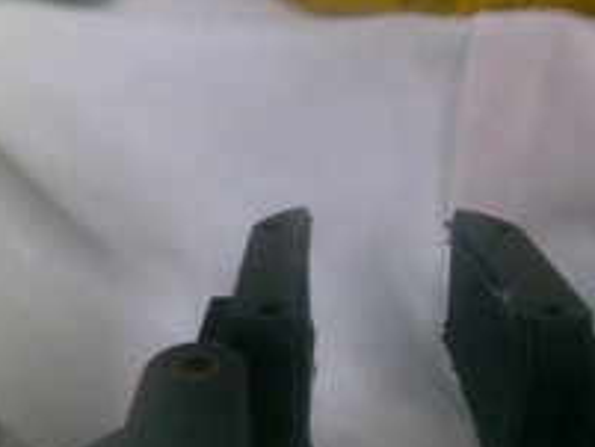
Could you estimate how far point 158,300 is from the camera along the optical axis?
12.9cm

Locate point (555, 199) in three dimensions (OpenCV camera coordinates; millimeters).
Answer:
(49, -4, 120)

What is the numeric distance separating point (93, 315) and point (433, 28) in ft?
0.303

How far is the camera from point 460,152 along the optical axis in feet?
0.435

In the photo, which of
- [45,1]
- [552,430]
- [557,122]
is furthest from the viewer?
[45,1]

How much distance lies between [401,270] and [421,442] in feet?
0.116

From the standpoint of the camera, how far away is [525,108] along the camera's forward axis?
12.7cm

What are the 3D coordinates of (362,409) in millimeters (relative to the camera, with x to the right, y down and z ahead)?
(12, 35, 120)

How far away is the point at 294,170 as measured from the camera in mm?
134

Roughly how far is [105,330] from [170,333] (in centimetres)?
1.3

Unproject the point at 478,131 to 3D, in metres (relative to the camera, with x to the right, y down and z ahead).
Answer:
(0.037, -0.019, 0.131)

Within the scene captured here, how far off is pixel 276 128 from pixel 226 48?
0.065 feet

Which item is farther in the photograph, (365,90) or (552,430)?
(365,90)

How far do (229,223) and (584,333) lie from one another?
76 millimetres

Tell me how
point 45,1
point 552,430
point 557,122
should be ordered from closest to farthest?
point 552,430 < point 557,122 < point 45,1

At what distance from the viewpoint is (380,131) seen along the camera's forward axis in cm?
13.8

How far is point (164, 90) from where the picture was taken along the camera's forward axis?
0.427ft

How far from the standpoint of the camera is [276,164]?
0.133 m

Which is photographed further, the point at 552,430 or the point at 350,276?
the point at 350,276

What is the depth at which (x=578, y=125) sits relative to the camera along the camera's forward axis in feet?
0.391

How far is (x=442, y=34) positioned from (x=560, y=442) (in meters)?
0.090

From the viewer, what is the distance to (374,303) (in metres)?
0.129

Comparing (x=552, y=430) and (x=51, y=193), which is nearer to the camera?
(x=552, y=430)
